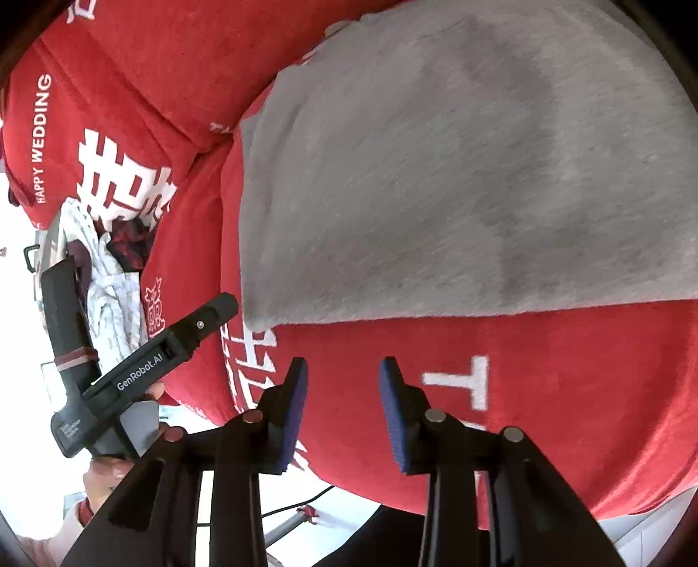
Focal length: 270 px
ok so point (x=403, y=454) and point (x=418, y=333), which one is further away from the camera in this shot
It's point (x=418, y=333).
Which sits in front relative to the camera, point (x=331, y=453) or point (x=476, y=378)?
Looks like point (x=476, y=378).
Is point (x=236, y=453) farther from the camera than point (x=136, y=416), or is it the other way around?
Point (x=136, y=416), I'd say.
